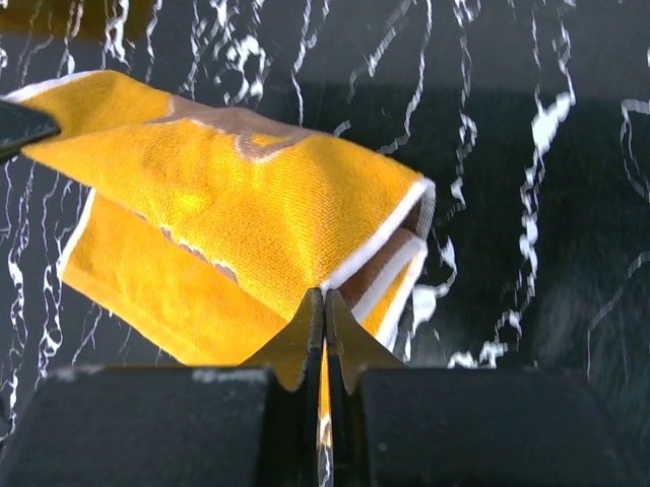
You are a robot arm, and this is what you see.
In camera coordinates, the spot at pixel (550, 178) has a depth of 19 centimeters.
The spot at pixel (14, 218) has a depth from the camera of 36 centimeters.
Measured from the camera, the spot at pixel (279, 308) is 16 centimeters away.
